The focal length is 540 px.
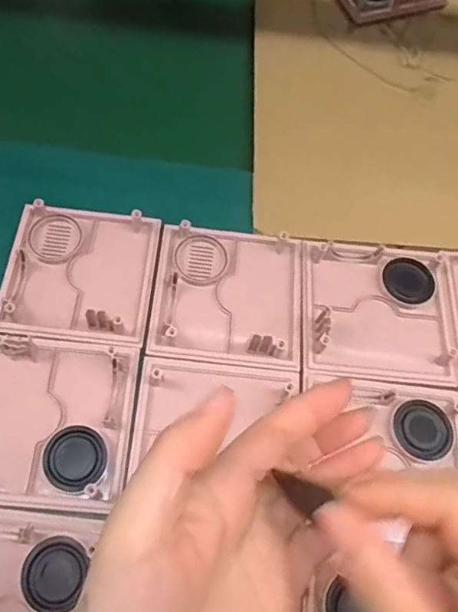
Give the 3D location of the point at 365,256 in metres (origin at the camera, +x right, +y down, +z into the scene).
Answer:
(0.103, -0.038, 0.422)

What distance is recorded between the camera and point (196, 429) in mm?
177

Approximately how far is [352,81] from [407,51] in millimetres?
78

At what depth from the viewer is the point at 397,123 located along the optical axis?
0.491 meters

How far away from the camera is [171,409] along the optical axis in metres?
0.363

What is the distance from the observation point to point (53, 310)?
0.384 m

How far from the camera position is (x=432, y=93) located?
0.517 metres

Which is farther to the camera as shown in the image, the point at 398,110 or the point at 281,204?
the point at 398,110

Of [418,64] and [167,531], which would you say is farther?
[418,64]

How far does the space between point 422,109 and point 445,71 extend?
0.061 metres

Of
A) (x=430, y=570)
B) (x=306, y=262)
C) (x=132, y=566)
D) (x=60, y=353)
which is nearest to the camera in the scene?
(x=132, y=566)

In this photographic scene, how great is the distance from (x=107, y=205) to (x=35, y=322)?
122 mm

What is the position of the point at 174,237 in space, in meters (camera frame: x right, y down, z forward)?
(-0.043, -0.053, 0.417)

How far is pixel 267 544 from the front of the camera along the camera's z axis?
0.212m

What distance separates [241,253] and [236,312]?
50mm

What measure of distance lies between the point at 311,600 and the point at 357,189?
0.307 metres

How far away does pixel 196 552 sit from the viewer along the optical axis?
0.589 ft

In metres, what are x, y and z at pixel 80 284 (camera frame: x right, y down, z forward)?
(-0.111, -0.017, 0.396)

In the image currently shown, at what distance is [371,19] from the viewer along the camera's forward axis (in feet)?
1.804

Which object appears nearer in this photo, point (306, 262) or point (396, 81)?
point (306, 262)

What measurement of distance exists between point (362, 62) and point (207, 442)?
1.532 ft

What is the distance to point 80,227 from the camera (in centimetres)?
41.3

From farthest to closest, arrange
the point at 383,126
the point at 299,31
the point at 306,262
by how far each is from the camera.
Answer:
the point at 299,31, the point at 383,126, the point at 306,262
